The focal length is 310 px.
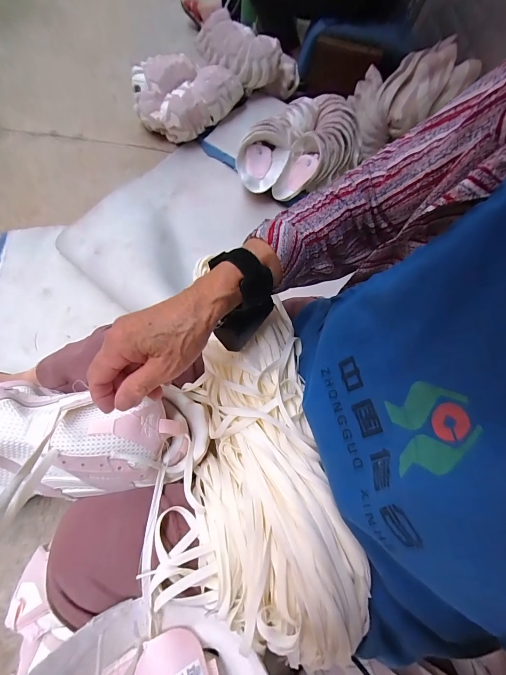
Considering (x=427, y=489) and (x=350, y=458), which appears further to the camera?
(x=350, y=458)

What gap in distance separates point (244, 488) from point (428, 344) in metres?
0.205

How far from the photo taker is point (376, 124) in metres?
1.071

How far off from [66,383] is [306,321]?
0.372m

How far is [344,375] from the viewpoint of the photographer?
28.8 cm

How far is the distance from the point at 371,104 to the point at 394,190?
3.375 ft

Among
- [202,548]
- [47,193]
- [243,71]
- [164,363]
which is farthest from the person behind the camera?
[243,71]

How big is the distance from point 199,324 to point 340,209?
0.169 meters

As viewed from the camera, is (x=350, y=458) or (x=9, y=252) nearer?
(x=350, y=458)

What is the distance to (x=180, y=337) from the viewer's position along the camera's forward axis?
24.7cm

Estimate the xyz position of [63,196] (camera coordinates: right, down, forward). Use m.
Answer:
(-0.657, -0.489, 1.080)

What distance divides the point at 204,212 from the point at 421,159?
0.926 m

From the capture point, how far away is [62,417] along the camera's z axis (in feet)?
1.022

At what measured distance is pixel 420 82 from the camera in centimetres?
97.4

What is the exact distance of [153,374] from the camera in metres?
0.250

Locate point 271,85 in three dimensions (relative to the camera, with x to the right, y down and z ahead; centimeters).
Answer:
(7.5, -103.3, 127.8)

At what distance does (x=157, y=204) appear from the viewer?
1027mm

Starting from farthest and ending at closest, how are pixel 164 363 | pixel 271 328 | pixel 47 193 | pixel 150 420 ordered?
pixel 47 193 → pixel 271 328 → pixel 150 420 → pixel 164 363

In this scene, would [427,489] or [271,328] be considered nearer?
[427,489]

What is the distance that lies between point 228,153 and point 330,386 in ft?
3.892

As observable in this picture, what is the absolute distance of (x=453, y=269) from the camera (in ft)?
0.667

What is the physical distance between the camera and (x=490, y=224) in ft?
0.606

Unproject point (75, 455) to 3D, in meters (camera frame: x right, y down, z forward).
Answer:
(-0.168, 0.112, 0.296)
